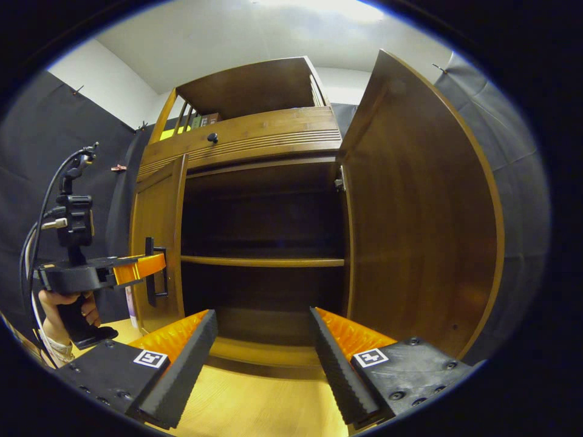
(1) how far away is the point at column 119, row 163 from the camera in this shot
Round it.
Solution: ~83cm
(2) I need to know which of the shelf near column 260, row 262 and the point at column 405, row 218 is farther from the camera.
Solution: the shelf near column 260, row 262
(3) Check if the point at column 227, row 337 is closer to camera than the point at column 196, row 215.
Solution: yes
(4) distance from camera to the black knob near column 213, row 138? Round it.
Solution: ~39cm
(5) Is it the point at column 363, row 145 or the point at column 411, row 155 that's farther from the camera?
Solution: the point at column 363, row 145
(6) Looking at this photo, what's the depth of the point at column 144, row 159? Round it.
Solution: ~44cm
